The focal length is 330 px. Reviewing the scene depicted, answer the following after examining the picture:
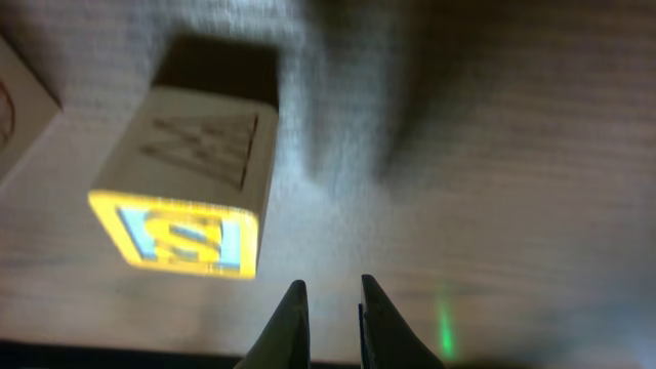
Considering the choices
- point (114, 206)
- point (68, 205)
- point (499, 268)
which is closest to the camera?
point (114, 206)

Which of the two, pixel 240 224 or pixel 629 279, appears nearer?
pixel 240 224

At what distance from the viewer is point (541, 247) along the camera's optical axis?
0.407 ft

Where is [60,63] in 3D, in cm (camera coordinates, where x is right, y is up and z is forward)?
(-5.7, 2.6, 7.1)

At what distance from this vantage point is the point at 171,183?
0.060 metres

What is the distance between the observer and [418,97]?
7.4 centimetres

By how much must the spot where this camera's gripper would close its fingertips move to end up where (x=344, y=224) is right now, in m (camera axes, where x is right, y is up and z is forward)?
(0.007, 0.020, 0.023)

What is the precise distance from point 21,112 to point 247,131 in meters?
0.049

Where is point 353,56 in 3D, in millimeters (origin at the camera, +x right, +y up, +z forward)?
(6, 25, 67)

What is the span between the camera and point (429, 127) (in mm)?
81

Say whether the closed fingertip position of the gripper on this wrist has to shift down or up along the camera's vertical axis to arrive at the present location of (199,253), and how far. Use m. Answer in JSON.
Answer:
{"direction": "up", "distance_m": 0.020}

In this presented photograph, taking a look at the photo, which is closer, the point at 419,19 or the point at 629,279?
the point at 419,19

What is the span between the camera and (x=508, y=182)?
0.096 metres

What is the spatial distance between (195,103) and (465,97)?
0.196 ft

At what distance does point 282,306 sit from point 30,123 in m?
0.069

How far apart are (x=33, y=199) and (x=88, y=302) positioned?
117 mm

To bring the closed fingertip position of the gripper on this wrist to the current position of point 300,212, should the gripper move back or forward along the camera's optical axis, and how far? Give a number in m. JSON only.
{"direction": "forward", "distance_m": 0.017}

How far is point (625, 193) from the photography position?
0.319 feet

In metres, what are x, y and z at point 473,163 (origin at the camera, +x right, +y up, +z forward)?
(0.040, 0.005, 0.090)

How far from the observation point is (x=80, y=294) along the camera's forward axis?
18.7 centimetres

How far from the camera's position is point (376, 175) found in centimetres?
9.6

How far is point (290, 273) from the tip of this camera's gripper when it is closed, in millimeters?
59

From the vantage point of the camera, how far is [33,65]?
0.071m

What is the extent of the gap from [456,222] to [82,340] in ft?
1.069

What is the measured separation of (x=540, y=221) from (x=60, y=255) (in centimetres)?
19.5

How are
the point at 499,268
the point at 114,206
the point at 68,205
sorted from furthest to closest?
1. the point at 499,268
2. the point at 68,205
3. the point at 114,206

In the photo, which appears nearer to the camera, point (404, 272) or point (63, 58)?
point (63, 58)
